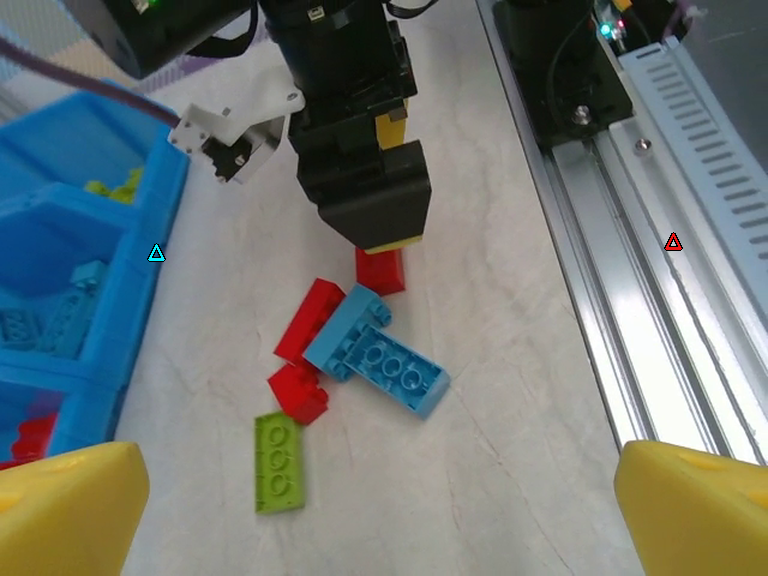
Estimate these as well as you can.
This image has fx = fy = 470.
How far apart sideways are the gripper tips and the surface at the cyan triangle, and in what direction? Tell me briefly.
Something like 21.3 centimeters left.

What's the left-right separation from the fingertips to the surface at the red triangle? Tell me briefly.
Should be 18.6 centimeters right.

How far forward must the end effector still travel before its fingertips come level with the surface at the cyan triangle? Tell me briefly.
About 35.5 centimeters, forward only.

